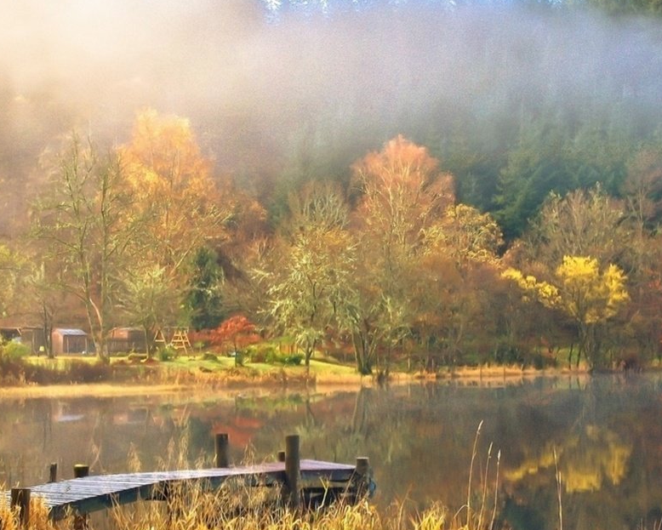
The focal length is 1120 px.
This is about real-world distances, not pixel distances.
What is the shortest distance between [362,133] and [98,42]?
686 inches

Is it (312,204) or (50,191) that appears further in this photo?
(312,204)

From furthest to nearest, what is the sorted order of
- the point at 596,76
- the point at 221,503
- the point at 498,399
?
the point at 596,76
the point at 498,399
the point at 221,503

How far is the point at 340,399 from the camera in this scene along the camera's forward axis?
108 ft

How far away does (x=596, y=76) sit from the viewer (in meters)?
77.1

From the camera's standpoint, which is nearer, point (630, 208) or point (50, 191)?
point (50, 191)

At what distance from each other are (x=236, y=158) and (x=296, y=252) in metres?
22.7

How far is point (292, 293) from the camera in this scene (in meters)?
40.3

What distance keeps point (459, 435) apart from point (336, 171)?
42.4 metres

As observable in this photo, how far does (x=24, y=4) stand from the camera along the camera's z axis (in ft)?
233

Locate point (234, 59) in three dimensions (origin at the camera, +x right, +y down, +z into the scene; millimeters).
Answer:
(-6174, -13152, 72045)

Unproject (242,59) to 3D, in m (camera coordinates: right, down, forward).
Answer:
(-5.64, -13.13, 72.23)

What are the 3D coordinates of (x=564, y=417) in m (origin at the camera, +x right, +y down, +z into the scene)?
(5.75, 3.75, 27.42)

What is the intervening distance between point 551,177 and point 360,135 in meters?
11.8

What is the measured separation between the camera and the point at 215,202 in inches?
2097

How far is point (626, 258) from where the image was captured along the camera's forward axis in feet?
165

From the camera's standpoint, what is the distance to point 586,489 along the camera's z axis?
16.9m

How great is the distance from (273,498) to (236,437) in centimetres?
995

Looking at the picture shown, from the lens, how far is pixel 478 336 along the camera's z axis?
45.2m

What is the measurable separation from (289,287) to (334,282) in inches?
67.9

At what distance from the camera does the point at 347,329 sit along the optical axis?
40632 mm

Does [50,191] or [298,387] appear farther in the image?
[50,191]

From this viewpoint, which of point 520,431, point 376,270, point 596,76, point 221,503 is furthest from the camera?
point 596,76
